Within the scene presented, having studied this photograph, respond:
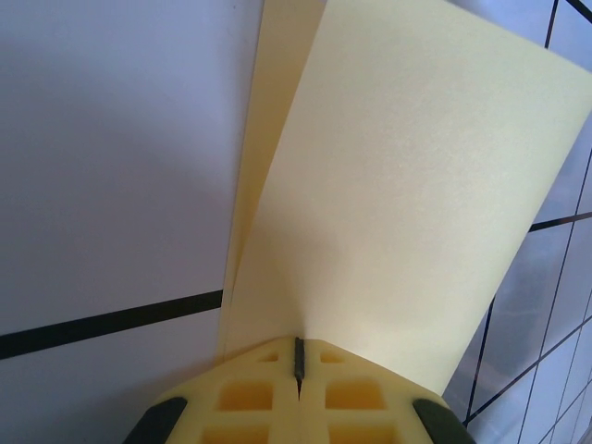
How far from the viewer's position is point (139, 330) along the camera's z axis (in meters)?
0.068

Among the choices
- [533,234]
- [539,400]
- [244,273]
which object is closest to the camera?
[244,273]

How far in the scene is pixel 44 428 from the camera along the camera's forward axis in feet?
0.203

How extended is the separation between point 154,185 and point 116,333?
1.09 inches

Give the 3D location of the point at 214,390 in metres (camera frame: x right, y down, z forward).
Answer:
(-0.015, 0.031, 0.067)

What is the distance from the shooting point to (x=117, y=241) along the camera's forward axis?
0.204ft

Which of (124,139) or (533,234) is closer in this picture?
(124,139)

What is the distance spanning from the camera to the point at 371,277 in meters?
0.097

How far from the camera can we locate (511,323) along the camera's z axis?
0.197 metres

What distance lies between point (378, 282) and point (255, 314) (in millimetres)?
35

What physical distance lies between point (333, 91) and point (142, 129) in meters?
0.038

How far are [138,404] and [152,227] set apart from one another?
0.118 ft

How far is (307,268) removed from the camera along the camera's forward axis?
3.45 inches

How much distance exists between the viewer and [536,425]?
286mm

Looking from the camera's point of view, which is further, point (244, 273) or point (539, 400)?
point (539, 400)

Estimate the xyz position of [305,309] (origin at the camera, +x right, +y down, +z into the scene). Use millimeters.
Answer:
(3, 21, 91)

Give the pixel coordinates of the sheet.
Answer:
[398,203]

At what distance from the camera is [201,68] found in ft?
0.211
